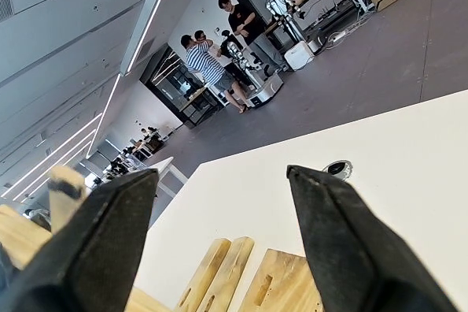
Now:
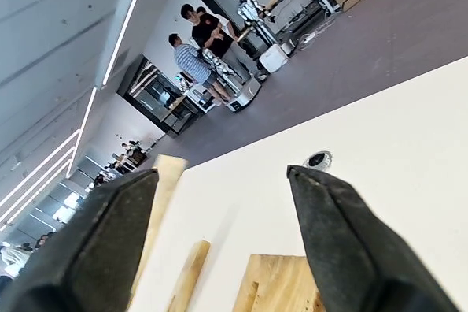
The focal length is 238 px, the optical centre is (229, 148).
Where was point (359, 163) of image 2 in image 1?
[381, 175]
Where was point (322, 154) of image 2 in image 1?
[343, 164]
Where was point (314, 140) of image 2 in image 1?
[334, 149]
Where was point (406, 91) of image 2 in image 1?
[437, 106]
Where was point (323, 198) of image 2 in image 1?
on the gripper
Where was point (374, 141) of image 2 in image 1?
[399, 154]
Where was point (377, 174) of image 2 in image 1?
[399, 188]
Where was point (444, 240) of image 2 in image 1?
[460, 260]
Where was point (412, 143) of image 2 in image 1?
[439, 160]
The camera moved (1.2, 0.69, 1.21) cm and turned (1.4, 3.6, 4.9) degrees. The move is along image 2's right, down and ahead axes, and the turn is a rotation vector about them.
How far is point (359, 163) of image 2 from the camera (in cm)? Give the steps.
Match in image 1: (381, 175)
Lens distortion: small
With the camera's turn undone = (381, 175) rotated by (-1.4, -3.6, -4.9) degrees = (363, 168)
Parallax in y = 168 - 163 = 5 px, too small to triangulate
Depth: about 30.0 cm
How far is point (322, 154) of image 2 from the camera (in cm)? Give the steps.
Match in image 1: (343, 164)
Lens distortion: small
With the camera's turn undone = (343, 164) rotated by (-1.4, -3.6, -4.9) degrees = (326, 160)
Parallax in y = 160 - 154 = 6 px, too small to triangulate
Depth: about 36.3 cm
